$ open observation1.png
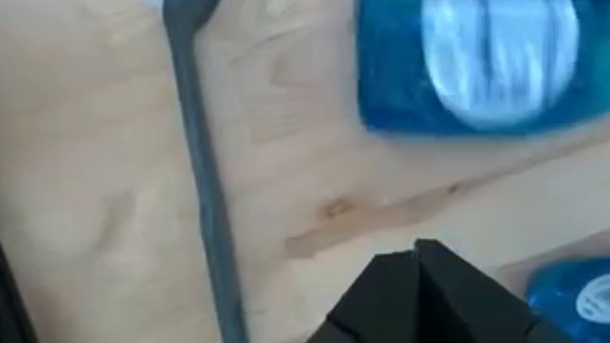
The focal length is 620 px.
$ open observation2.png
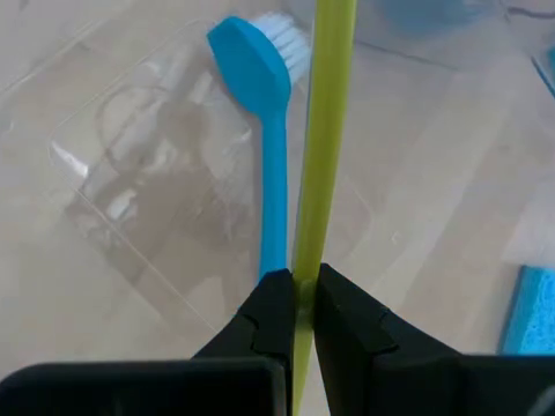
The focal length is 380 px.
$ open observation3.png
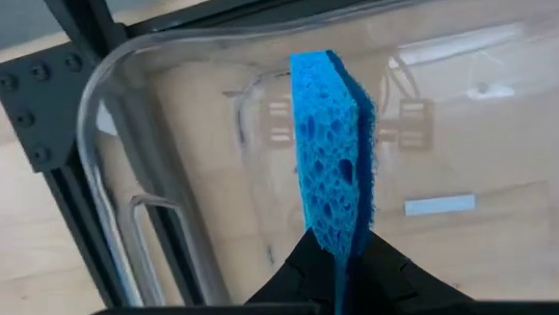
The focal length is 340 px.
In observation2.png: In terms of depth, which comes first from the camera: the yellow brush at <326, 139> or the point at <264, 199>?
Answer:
It looks like the yellow brush at <326, 139> is nearer.
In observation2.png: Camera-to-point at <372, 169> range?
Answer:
Somewhere near 21.2 cm.
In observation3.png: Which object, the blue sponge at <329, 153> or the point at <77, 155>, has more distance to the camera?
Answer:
That's the point at <77, 155>.
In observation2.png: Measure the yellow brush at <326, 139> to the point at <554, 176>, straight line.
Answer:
Somewhere around 24.7 cm.
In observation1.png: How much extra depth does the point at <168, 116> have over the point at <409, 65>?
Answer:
The point at <168, 116> is farther by 4.2 cm.
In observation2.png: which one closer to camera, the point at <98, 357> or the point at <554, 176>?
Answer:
The point at <98, 357> is nearer.
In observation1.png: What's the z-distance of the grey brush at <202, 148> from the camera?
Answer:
Roughly 29.3 cm.
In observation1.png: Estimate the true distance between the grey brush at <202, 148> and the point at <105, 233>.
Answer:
Roughly 6.4 cm in a straight line.
